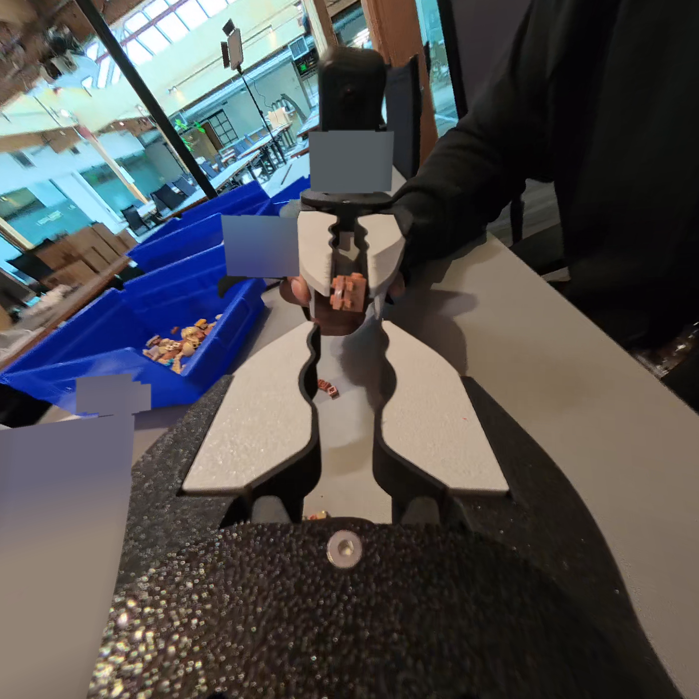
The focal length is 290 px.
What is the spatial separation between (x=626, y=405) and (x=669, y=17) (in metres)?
0.224

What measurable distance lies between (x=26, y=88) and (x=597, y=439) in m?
6.902

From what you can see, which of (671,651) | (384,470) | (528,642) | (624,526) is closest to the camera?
(528,642)

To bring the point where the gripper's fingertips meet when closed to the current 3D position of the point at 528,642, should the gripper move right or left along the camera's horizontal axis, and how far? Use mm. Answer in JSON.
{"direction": "right", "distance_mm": 25}

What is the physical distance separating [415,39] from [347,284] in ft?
5.495

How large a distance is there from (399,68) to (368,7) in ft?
2.342

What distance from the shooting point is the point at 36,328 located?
1553mm

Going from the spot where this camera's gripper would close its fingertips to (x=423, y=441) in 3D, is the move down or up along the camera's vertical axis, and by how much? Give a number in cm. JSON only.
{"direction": "down", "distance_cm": 3.4}

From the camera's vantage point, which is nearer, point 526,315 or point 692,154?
point 692,154

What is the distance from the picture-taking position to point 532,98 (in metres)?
0.276

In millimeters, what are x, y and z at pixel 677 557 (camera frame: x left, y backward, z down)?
(-139, -124, 88)

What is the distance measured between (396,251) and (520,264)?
0.634 feet

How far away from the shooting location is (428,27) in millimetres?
3412

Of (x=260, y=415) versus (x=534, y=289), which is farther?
(x=534, y=289)

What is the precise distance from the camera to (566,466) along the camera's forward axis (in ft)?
0.532

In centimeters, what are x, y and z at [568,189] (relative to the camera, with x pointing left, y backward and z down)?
(-21.2, -28.4, -15.4)

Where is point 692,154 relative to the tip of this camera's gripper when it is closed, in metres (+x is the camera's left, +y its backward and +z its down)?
(-0.199, -0.027, -0.102)

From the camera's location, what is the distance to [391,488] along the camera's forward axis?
0.240ft

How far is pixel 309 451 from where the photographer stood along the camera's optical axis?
70mm

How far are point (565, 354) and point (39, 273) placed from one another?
126.28 inches

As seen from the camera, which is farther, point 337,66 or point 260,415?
point 337,66

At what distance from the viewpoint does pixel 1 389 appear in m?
1.505

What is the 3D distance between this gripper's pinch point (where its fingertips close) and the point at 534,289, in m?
0.209

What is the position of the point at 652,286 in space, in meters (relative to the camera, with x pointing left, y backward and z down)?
(-0.226, -0.218, -0.047)

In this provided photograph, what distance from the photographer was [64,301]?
1851 mm

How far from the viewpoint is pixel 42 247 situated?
7.059 ft

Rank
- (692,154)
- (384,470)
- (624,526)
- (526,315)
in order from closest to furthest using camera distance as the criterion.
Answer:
(384,470), (624,526), (692,154), (526,315)
